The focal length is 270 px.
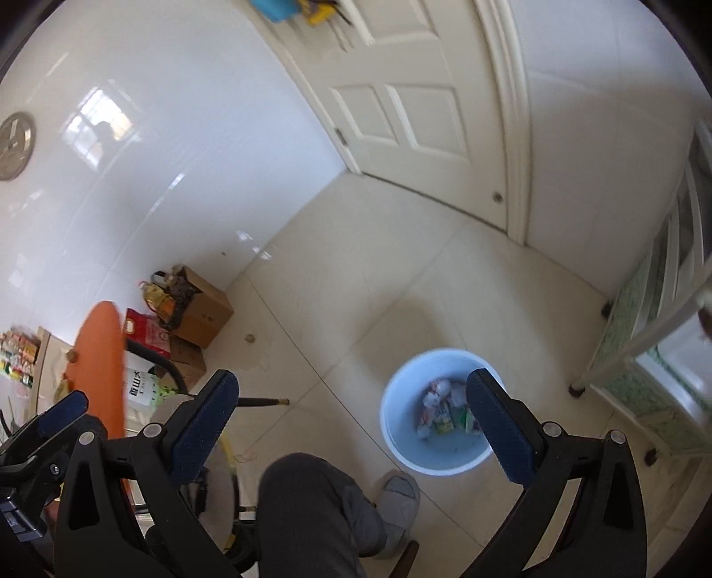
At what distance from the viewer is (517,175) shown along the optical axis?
611mm

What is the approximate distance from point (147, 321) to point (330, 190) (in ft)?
3.903

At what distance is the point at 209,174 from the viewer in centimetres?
103.7

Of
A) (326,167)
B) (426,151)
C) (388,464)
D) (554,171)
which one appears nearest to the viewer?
(554,171)

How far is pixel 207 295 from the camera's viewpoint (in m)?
1.122

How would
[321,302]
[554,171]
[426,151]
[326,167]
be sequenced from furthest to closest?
[326,167]
[321,302]
[426,151]
[554,171]

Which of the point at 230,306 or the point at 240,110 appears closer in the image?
the point at 240,110

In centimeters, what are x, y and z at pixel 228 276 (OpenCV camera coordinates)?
(-64.6, -9.1, 137.8)

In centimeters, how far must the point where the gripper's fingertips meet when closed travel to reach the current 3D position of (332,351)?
84.0

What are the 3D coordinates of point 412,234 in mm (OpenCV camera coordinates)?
(251, -237, 1057)

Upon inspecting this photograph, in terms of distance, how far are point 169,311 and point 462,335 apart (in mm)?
1167

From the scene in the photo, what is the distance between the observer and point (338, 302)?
1.044 m

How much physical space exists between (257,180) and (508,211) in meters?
1.096

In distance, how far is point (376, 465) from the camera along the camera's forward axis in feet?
2.301

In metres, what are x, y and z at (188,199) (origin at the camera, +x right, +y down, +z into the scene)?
(-0.721, -0.424, 1.032)

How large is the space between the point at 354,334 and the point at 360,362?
0.106 m

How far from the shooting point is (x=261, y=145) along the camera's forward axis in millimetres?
1108

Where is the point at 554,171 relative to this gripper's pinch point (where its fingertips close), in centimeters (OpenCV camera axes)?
(51.6, -34.4, 36.8)

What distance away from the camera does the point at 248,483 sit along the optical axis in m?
0.812

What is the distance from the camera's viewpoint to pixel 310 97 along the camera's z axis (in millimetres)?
1033

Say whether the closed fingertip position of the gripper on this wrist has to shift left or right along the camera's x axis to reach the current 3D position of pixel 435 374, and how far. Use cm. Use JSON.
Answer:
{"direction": "right", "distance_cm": 21.3}

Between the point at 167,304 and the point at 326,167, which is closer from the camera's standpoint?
the point at 167,304

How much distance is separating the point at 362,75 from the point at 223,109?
61.5 cm

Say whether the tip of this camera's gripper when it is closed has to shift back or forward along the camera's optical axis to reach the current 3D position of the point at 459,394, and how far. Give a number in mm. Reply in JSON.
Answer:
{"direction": "forward", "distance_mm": 507}

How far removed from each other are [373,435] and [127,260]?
1.261 metres

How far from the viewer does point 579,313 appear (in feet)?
2.101

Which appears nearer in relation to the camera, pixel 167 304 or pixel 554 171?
pixel 554 171
